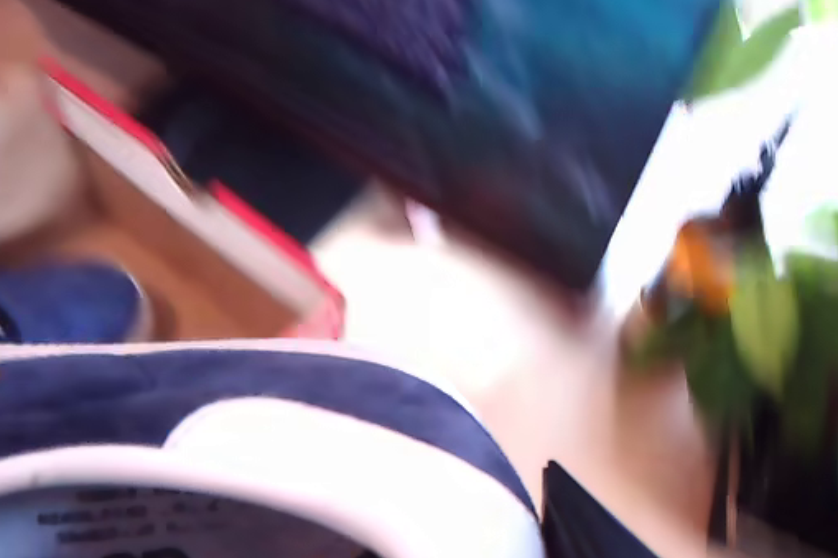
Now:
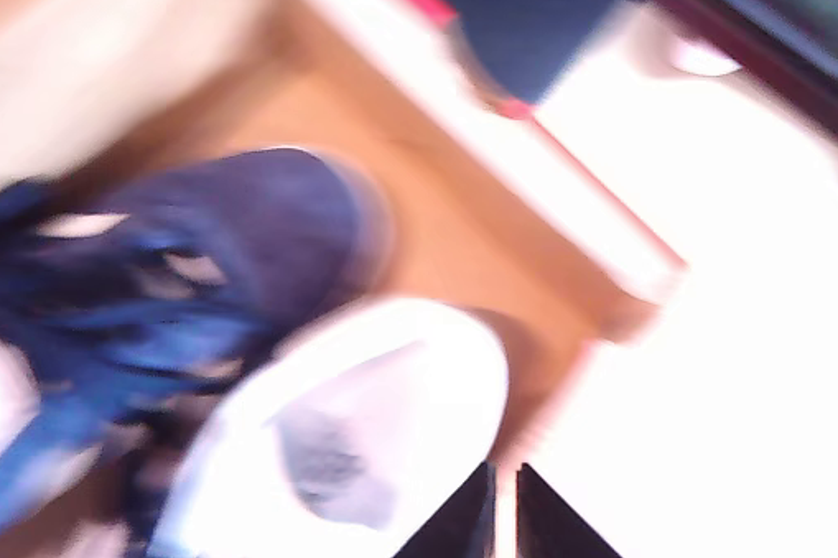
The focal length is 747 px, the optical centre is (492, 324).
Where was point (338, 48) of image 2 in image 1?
[125, 196]
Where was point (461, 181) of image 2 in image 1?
[209, 283]
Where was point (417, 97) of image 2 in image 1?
[170, 218]
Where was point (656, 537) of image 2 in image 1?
out of view
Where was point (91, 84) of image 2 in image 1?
out of view
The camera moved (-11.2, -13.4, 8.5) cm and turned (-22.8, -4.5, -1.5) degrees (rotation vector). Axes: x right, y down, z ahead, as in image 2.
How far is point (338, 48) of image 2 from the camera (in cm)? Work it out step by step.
Same point in image 1: (125, 196)
Lens distortion: small
With the camera's turn undone = (125, 196) rotated by (22.8, 4.5, 1.5) degrees = (150, -151)
Shift in y = -151 − 48 = -199 px
Pixels from centre = -151 − 324 = -475 px
Depth = (focal length × move down − pixels from centre × move ahead) / shift = (747 × (-13.4) − (-475) × 8.5) / (-199) = (-10009.8 − (-4037.5)) / (-199) = -5972.3 / (-199) = 30.0 cm
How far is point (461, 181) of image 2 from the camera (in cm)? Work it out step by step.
Same point in image 1: (209, 283)
Lens distortion: small
With the camera's turn undone = (209, 283) rotated by (22.8, 4.5, 1.5) degrees = (253, -41)
Shift in y = -41 − 181 = -222 px
Pixels from centre = -41 − 324 = -365 px
Depth = (focal length × move down − pixels from centre × move ahead) / shift = (747 × (-13.4) − (-365) × 8.5) / (-222) = (-10009.8 − (-3102.5)) / (-222) = -6907.3 / (-222) = 31.1 cm
